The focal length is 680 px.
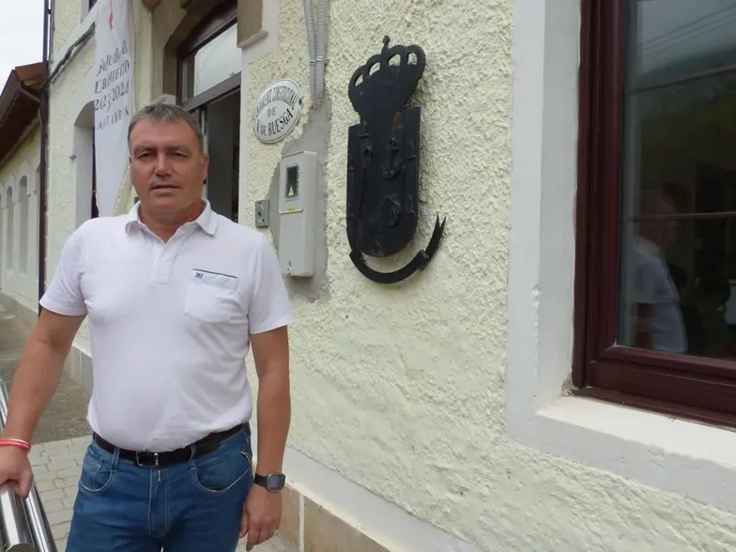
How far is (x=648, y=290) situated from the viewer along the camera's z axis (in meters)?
1.88

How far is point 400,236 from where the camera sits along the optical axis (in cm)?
235

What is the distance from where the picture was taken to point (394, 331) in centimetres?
246

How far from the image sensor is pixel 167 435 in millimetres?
1595

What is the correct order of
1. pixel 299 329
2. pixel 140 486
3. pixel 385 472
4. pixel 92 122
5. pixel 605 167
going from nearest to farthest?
pixel 140 486
pixel 605 167
pixel 385 472
pixel 299 329
pixel 92 122

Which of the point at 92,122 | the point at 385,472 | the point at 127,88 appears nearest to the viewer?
the point at 385,472

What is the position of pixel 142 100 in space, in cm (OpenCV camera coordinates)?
(-173, -134, 516)

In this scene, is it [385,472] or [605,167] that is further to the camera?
[385,472]

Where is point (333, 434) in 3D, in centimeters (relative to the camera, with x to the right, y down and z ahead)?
(-14, 65, 278)

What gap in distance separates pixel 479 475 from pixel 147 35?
14.1ft

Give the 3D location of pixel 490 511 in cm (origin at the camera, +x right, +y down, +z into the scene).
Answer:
(37, 72, 208)

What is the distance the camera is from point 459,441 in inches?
86.4

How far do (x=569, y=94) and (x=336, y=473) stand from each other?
171 centimetres

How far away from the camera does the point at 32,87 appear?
8.76 meters

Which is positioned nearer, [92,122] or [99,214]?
[99,214]

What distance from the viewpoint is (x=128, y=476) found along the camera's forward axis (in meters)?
1.62

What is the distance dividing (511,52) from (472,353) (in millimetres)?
915

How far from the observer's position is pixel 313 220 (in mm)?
2853

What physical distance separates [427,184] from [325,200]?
64cm

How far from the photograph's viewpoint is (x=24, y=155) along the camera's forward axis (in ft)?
40.6

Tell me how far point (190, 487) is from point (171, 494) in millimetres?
46

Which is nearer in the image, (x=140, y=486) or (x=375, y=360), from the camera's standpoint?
(x=140, y=486)

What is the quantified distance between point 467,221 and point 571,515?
0.91 meters
